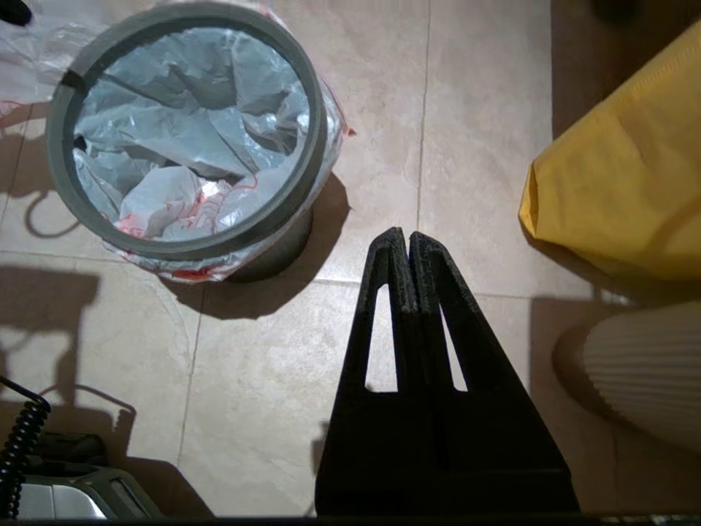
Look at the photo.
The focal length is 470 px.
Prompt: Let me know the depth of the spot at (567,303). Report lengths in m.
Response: 0.693 m.

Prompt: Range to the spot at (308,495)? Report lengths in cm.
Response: 63.8 cm.

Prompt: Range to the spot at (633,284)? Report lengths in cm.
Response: 69.8 cm.

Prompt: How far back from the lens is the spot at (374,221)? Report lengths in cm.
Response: 71.3 cm.

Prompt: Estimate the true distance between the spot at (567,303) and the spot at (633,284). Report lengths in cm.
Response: 11.2 cm.

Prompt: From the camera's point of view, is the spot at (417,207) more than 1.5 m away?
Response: No.

